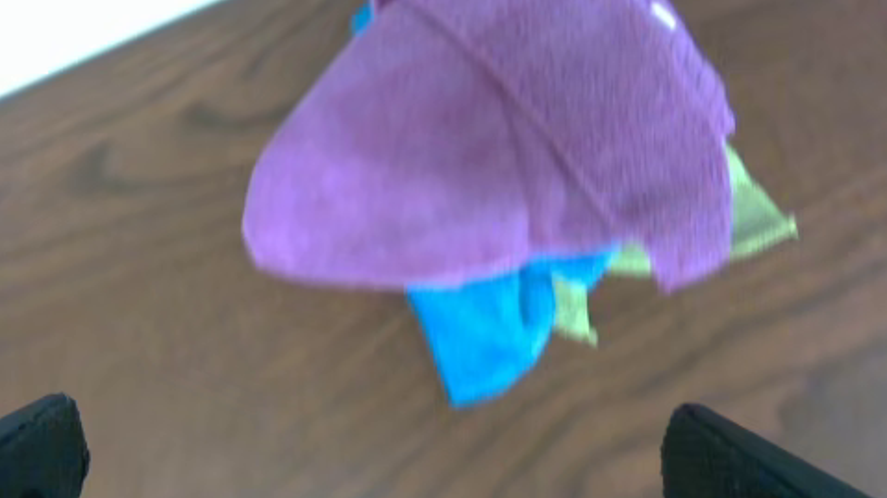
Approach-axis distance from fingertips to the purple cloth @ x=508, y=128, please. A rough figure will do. approx. 7 in
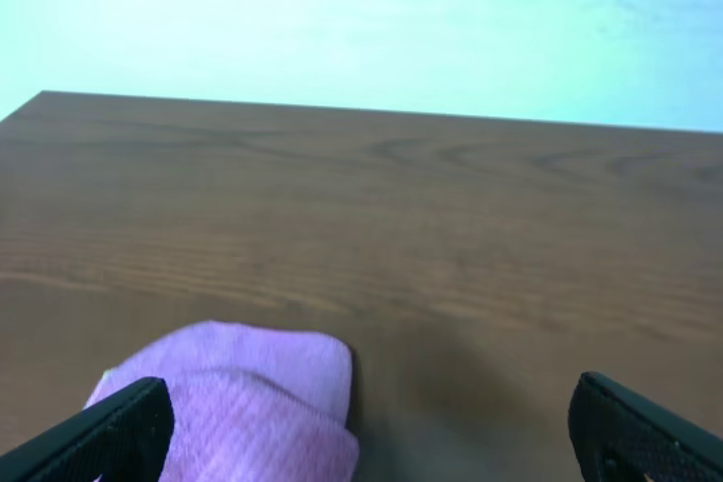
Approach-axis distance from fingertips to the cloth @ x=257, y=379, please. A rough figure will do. approx. 5 in
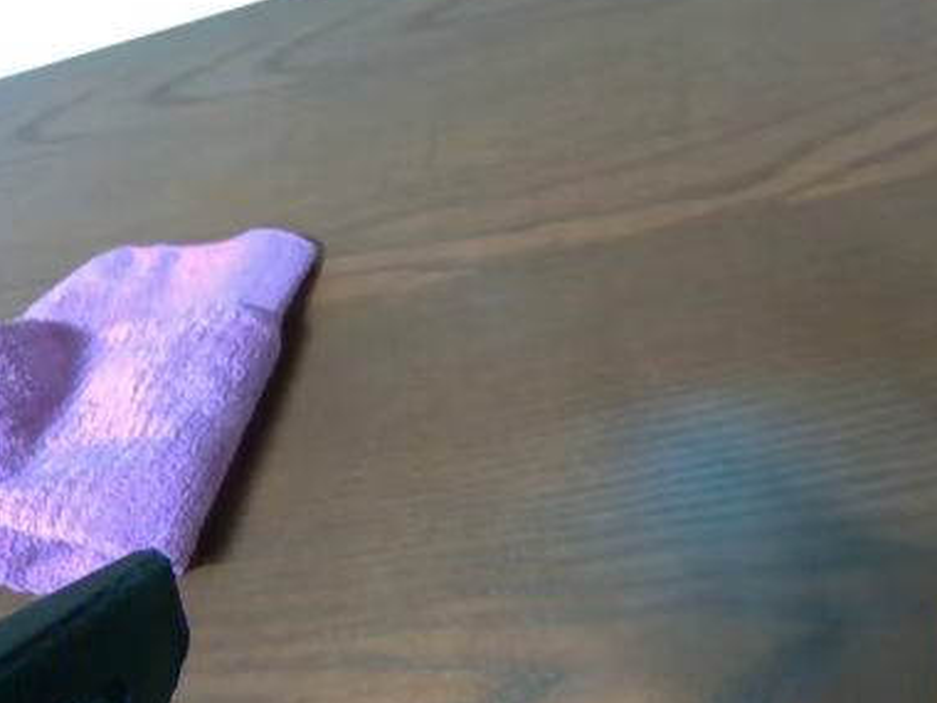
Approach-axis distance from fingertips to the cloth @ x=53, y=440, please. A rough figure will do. approx. 8 in
